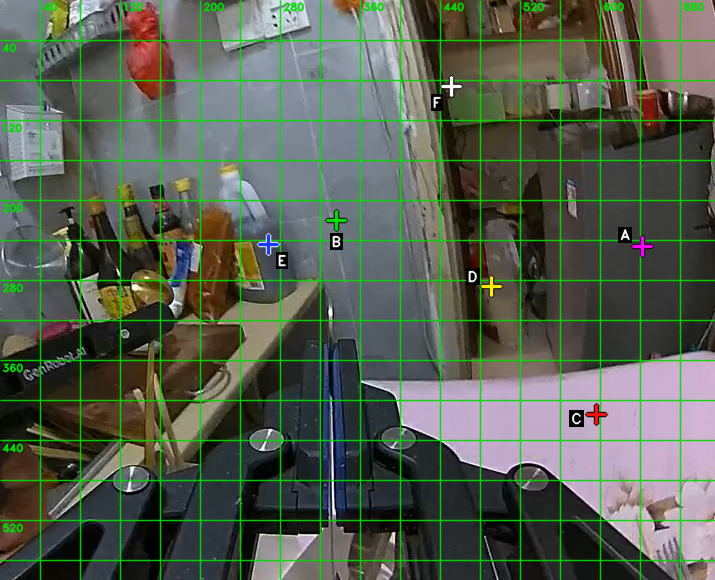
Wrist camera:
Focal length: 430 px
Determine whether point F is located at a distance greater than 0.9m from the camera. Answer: yes
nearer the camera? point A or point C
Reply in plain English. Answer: The nearer to the camera, of point A and point C, is point C.
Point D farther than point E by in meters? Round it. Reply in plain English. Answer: With point E set to zero depth, point D sits at 0.91m.
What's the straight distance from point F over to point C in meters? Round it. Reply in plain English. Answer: The direct distance between point F and point C works out to 1.76m.
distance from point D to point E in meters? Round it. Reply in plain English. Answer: The distance separating point D and point E is roughly 1.14m.
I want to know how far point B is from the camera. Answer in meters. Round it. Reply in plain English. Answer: In camera coordinates, point B has a depth of 0.78m.
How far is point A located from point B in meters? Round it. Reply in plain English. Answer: The distance of point A from point B is about 0.84m.
